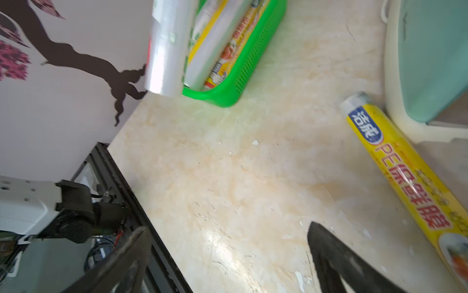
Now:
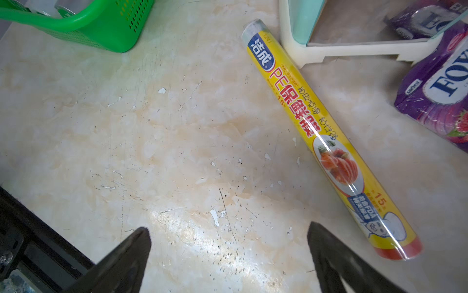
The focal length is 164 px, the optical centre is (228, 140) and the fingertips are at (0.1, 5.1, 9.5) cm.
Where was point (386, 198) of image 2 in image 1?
out of view
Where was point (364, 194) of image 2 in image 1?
out of view
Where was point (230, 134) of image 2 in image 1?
[321, 196]
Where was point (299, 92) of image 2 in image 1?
[417, 175]
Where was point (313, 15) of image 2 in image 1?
[446, 97]
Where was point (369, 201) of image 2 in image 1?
out of view
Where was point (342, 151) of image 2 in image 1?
out of view
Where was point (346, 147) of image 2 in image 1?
out of view
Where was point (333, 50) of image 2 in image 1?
[465, 132]
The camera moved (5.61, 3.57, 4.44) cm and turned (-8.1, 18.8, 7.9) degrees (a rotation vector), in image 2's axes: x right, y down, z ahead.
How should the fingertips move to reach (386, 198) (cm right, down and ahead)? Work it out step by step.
In image 1: out of view, so can't triangulate
Depth by eye ~ 16.6 cm
Right of the camera ~ 16.1 cm
Down from the camera ~ 5.4 cm
Offset = (right, down, depth) - fingertips = (16.1, 5.4, 16.6) - (0.1, 5.1, 9.5) = (16.0, 0.3, 7.1) cm
If I closed now, would that point be between the fingertips? no
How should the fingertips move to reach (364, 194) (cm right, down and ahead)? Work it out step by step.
In image 1: out of view, so can't triangulate
Depth by eye ~ 16.9 cm
Right of the camera ~ 14.1 cm
Down from the camera ~ 5.2 cm
Offset = (right, down, depth) - fingertips = (14.1, 5.2, 16.9) - (0.1, 5.1, 9.5) = (14.0, 0.1, 7.4) cm
If I closed now, would that point be between the fingertips? no
